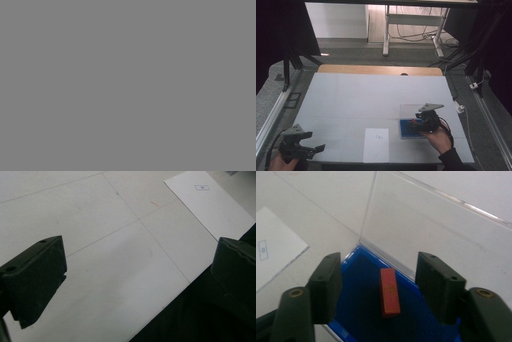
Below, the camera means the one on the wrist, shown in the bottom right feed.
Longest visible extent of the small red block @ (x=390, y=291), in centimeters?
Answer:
3.9 cm
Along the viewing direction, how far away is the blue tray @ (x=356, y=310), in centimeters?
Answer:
14.5 cm
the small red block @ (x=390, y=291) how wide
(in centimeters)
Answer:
1.3 cm
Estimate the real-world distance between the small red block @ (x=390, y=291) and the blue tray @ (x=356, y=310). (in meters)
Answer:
0.039 m
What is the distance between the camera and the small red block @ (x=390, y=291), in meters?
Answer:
0.128 m
